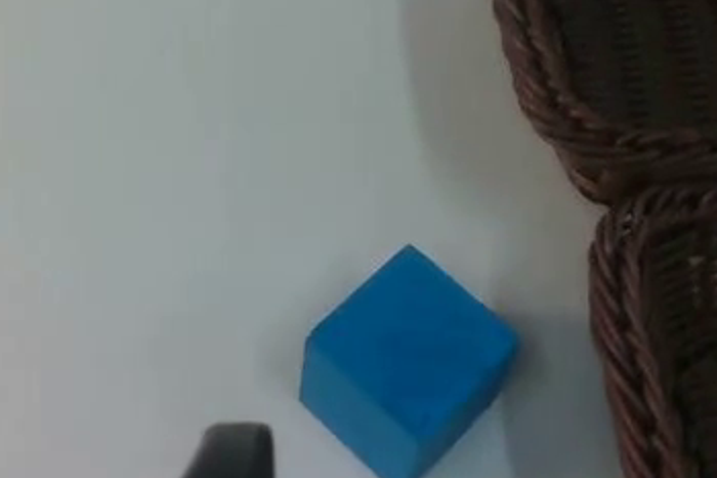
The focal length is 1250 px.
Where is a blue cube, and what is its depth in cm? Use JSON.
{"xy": [406, 362], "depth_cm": 38.6}
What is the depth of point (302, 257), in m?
0.459
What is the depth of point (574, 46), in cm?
50.1
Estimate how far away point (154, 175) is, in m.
0.476
